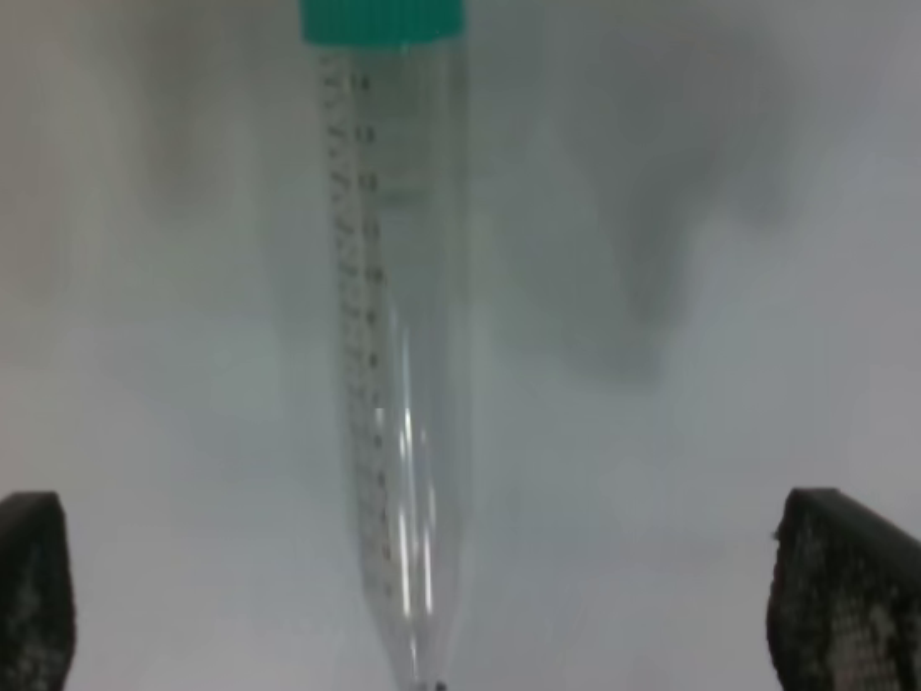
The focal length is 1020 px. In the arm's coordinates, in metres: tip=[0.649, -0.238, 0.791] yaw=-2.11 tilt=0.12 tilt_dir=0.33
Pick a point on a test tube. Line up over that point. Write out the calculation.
Test tube: at (389, 335)
Spot straight below the gripper: (423, 382)
Error right in the picture ~ -0.006 m
Error up in the picture ~ 0.008 m
Picture right, in the arm's axes = (cos(yaw), sin(yaw)) = (cos(-2.11), sin(-2.11)) = (-0.513, -0.858)
Picture up, in the arm's axes = (-sin(yaw), cos(yaw)) = (0.858, -0.513)
Move = error right * picture right + error up * picture up = -0.006 * (-0.513, -0.858) + 0.008 * (0.858, -0.513) = (0.010, 0.001) m
New position = tip + move = (0.649, -0.238) + (0.010, 0.001) = (0.659, -0.237) m
Distance to move = sqrt(0.010**2 + 0.001**2) = 0.010 m
Lined up already (within 0.02 m)? 0.010 < 0.02, so yes
